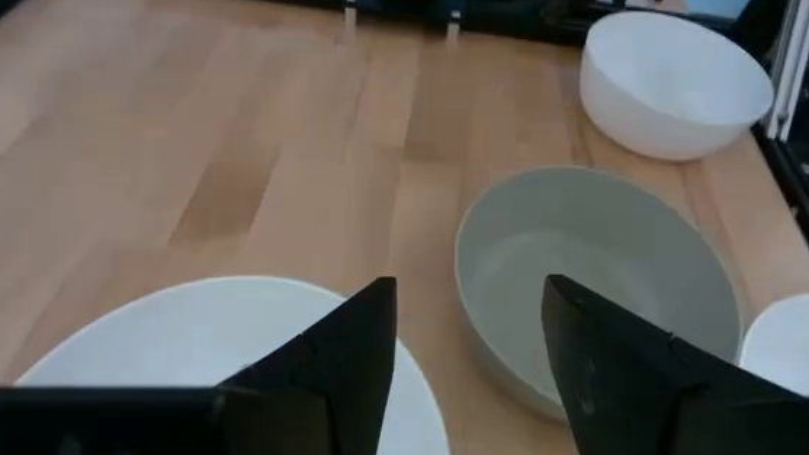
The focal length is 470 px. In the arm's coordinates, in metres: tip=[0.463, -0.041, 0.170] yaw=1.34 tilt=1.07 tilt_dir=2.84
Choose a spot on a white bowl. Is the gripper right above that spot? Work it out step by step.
White bowl: pixel (192, 352)
Going straight down, the gripper lands at: (421, 433)
Error right in the image ≈ -0.104 m
Error up in the image ≈ 0.038 m
Image right, in the arm's axes = (cos(yaw), sin(yaw)) = (cos(1.34), sin(1.34)) = (0.229, 0.973)
Image up, in the arm's axes = (-sin(yaw), cos(yaw)) = (-0.973, 0.229)
Move = error right * image right + error up * image up = -0.104 * (0.229, 0.973) + 0.038 * (-0.973, 0.229) = (-0.061, -0.092) m
Goal = tip + move = (0.463, -0.041) + (-0.061, -0.092) = (0.402, -0.133) m
Length of the move = sqrt((-0.061)^2 + (-0.092)^2) = 0.110 m
Lined up (within 0.02 m)? 0.110 >= 0.02, so no
